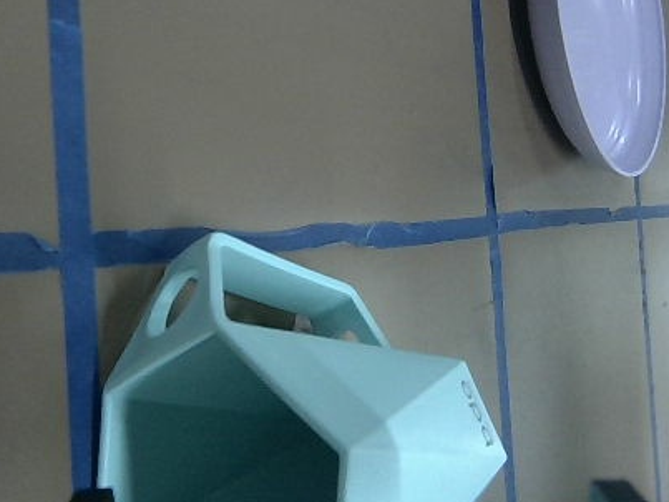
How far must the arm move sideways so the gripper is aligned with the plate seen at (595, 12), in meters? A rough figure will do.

right: 0.19m

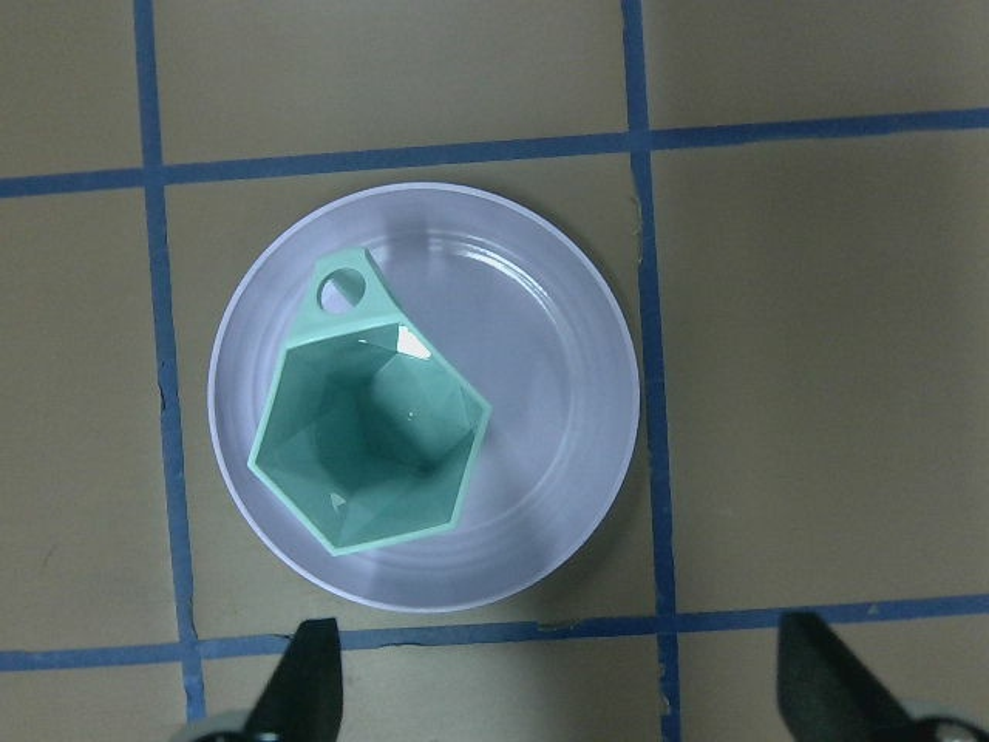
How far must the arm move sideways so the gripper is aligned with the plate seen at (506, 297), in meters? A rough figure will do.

left: 0.01m

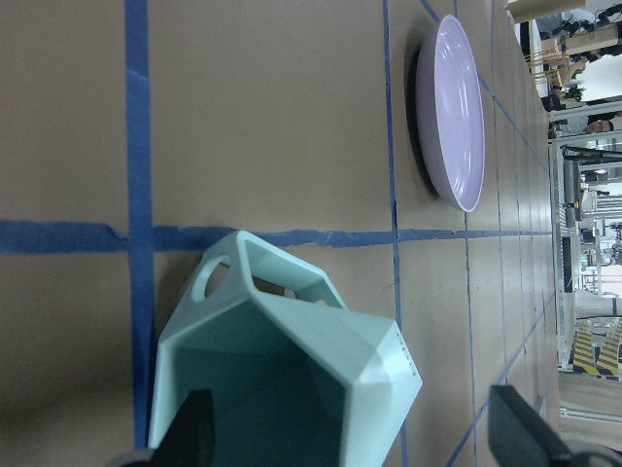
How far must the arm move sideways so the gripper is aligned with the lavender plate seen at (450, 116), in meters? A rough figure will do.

right: 0.14m

